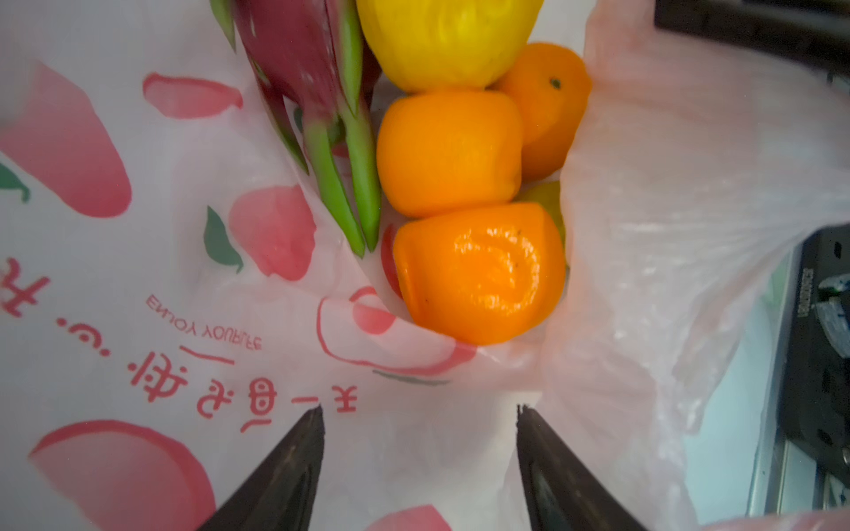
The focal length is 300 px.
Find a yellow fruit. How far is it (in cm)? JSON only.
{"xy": [441, 41], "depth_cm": 10.2}
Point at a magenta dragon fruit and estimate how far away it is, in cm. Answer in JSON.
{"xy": [295, 59], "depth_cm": 13.1}
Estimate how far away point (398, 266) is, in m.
0.131
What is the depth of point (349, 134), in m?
0.141
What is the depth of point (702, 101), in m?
0.082
